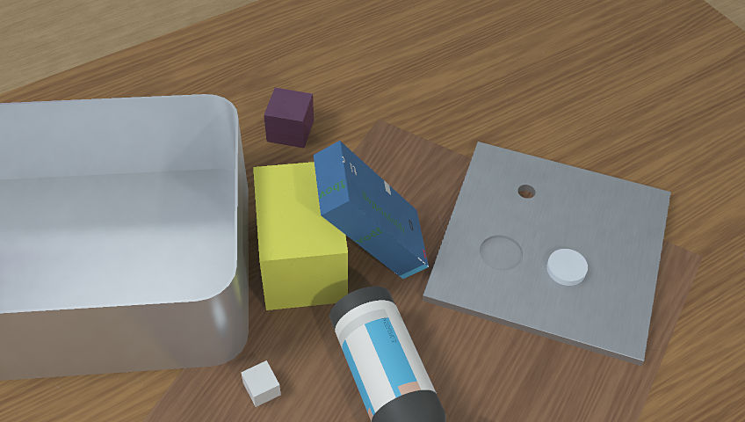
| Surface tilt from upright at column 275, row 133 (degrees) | 0 degrees |
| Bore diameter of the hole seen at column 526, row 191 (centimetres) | 2 centimetres |
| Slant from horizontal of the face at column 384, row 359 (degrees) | 11 degrees |
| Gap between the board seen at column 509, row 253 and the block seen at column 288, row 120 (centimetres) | 17 centimetres |
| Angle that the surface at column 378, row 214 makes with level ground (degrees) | 55 degrees |
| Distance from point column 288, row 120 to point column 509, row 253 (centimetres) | 26 centimetres |
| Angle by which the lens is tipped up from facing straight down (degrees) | 38 degrees |
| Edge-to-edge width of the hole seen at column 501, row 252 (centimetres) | 4 centimetres |
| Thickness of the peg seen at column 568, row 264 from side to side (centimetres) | 4 centimetres |
